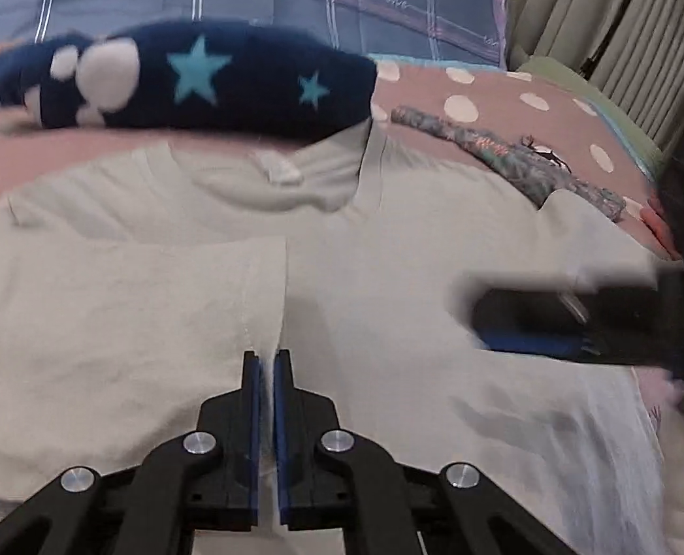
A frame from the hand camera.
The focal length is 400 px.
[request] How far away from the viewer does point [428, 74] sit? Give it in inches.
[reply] 30.2
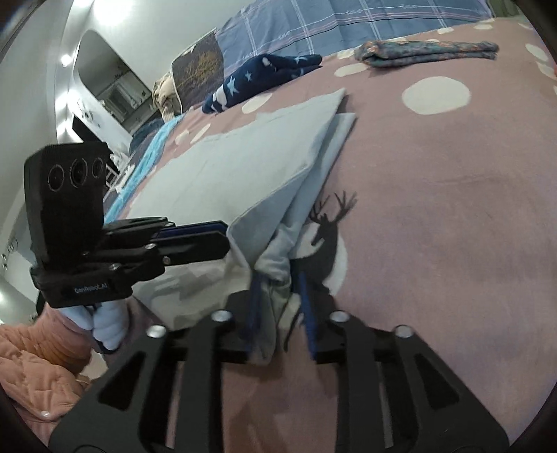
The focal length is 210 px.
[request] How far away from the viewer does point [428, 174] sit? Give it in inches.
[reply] 4.1
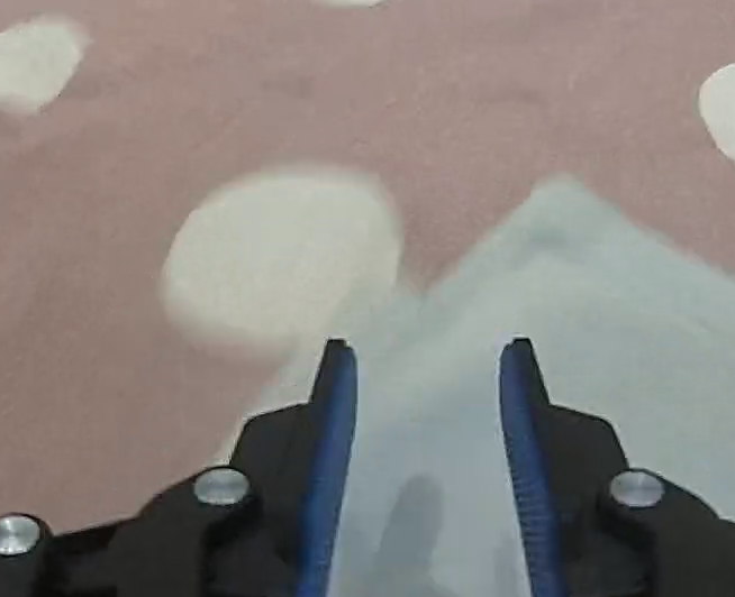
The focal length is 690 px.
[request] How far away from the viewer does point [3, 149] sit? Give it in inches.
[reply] 10.3
